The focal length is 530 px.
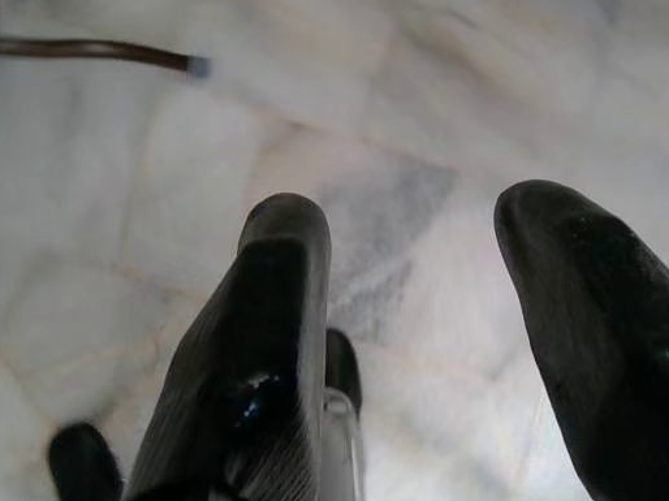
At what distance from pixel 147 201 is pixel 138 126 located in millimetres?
104

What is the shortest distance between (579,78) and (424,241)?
1.037 ft

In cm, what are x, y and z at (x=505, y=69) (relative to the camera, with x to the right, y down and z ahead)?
(23.0, -24.3, 68.5)

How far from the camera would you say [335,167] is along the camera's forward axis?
67.8cm

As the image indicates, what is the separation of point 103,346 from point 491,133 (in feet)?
1.837

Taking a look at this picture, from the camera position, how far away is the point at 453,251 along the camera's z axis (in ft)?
2.173

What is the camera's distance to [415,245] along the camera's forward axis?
2.182ft

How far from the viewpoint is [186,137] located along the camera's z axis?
0.694 metres

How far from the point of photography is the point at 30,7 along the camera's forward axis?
83.1 centimetres

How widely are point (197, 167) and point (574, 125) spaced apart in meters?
0.500

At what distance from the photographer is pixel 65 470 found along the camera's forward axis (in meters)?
0.638

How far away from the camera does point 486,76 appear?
2.242ft

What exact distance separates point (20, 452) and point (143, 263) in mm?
267

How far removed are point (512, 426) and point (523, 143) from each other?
35.8cm

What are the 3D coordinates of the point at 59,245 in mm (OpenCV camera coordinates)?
(-346, -7, 684)

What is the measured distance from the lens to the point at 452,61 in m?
0.688

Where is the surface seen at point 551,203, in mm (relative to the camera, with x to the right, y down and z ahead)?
(35, -8, 83)

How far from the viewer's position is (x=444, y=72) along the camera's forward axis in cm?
68.6
